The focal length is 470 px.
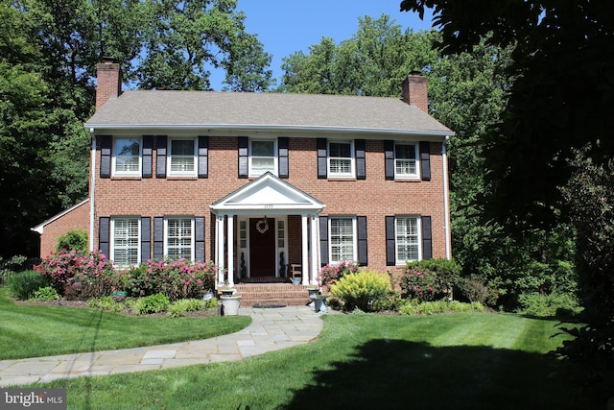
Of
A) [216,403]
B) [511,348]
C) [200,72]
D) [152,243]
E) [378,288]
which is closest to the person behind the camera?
[216,403]

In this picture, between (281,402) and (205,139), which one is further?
(205,139)

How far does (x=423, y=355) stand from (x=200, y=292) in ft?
29.6

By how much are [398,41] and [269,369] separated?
108 feet

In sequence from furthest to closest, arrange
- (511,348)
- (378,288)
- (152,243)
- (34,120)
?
(34,120)
(152,243)
(378,288)
(511,348)

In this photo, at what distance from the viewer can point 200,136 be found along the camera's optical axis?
52.3ft

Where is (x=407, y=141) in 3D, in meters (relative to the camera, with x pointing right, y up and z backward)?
(3.68, 2.33, -17.36)

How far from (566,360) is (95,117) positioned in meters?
15.4

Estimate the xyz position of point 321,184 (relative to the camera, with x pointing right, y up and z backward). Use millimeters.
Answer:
(523, 708, -16609)

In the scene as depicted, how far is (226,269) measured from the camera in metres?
15.7

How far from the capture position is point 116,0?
1132 inches

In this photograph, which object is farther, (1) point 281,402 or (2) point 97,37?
(2) point 97,37

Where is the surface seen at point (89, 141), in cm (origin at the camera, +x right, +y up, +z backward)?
(-1124, 328, -2445)

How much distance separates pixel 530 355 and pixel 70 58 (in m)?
31.5

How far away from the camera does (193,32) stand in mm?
30859

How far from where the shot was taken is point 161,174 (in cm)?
1565

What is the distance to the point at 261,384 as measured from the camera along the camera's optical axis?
5.81 metres

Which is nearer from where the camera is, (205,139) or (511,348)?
(511,348)

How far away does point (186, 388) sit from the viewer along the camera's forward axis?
222 inches

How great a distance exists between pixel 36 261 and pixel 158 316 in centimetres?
1362

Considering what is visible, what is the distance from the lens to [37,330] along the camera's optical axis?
349 inches

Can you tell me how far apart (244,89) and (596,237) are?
28.1m

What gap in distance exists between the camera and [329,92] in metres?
33.4
